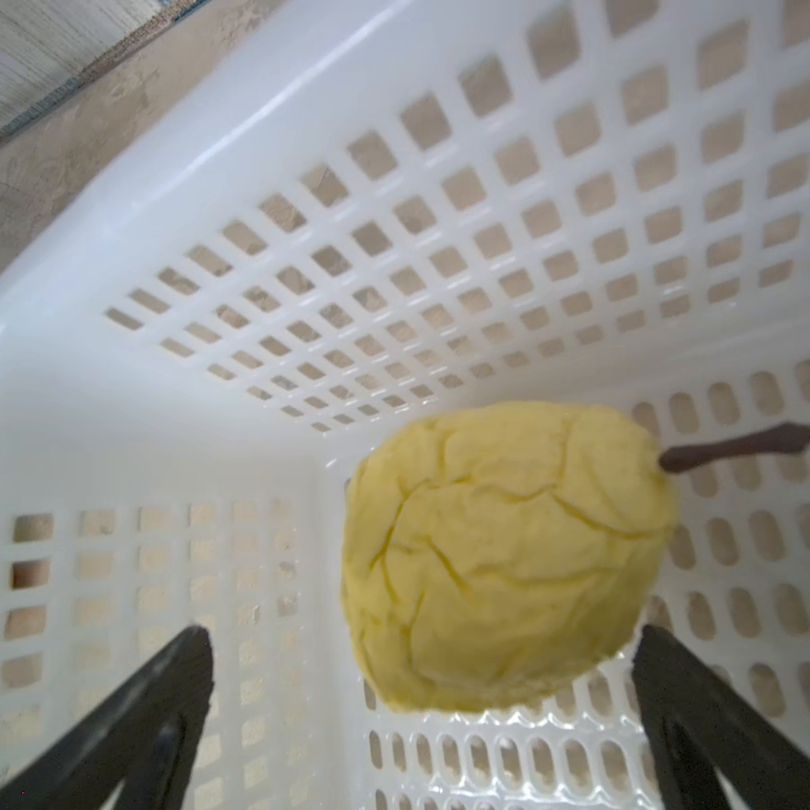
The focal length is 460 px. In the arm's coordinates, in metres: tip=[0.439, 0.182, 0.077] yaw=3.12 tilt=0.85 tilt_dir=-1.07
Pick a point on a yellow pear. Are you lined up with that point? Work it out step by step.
Yellow pear: at (507, 554)
Spot straight below the gripper: (418, 659)
Gap right in the image ≈ 0.021 m
Gap up in the image ≈ 0.019 m
Image right, in the arm's axes = (cos(yaw), sin(yaw)) = (cos(3.12), sin(3.12)) = (-1.000, 0.022)
Image up, in the arm's axes = (-sin(yaw), cos(yaw)) = (-0.022, -1.000)
Move = gap right × image right + gap up × image up = 0.021 × (-1.000, 0.022) + 0.019 × (-0.022, -1.000) = (-0.021, -0.019) m
Target = tip + move = (0.439, 0.182) + (-0.021, -0.019) = (0.418, 0.163) m
Distance to move = √((-0.021)² + (-0.019)²) = 0.028 m
Lined up (within 0.02 m)? 0.028 ≥ 0.02, so no
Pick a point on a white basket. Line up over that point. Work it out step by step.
White basket: at (65, 267)
Spot straight below the gripper: (418, 659)
Gap right in the image ≈ -0.057 m
Gap up in the image ≈ 0.075 m
Image right, in the arm's axes = (cos(yaw), sin(yaw)) = (cos(3.12), sin(3.12)) = (-1.000, 0.022)
Image up, in the arm's axes = (-sin(yaw), cos(yaw)) = (-0.022, -1.000)
Move = gap right × image right + gap up × image up = -0.057 × (-1.000, 0.022) + 0.075 × (-0.022, -1.000) = (0.055, -0.076) m
Target = tip + move = (0.439, 0.182) + (0.055, -0.076) = (0.494, 0.106) m
Distance to move = √(0.055² + (-0.076)²) = 0.094 m
Lined up before moving (within 0.02 m)? 0.094 ≥ 0.02, so no
